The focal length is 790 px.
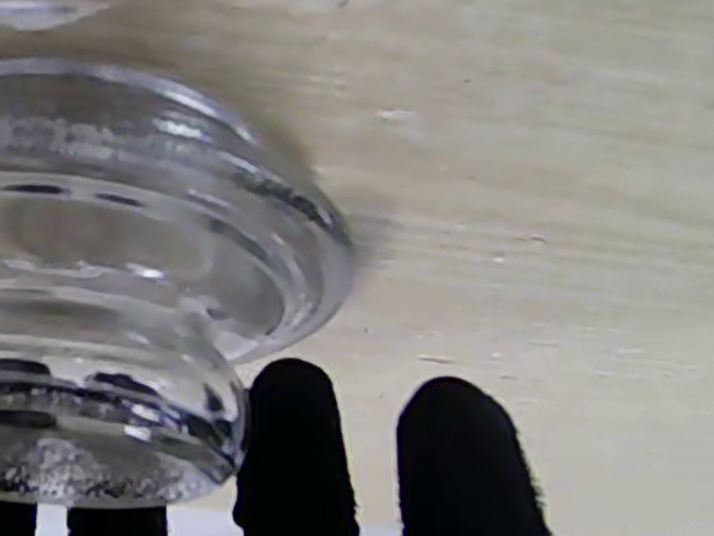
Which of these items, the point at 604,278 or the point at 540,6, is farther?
the point at 604,278

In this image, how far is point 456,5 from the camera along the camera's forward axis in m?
0.104

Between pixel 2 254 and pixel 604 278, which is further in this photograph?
pixel 604 278

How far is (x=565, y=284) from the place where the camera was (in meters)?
0.186

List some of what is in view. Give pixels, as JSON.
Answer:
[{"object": "glass lid", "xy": [77, 274]}]

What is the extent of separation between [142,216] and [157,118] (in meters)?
0.014

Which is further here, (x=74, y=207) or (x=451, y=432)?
(x=451, y=432)

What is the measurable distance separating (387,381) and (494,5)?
0.489ft

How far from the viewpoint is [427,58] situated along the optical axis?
0.112m

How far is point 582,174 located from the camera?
5.70 inches

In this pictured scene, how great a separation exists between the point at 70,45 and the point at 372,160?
54 millimetres

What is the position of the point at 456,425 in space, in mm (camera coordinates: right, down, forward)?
(13, 23, 127)

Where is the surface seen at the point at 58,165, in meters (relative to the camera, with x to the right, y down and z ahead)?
(-0.038, -0.013, 0.096)

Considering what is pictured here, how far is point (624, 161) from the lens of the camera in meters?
0.142

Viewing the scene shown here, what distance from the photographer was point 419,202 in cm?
14.7

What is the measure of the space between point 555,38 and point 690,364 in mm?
150

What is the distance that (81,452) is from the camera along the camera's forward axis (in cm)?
10.6

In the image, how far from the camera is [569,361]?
23.4cm
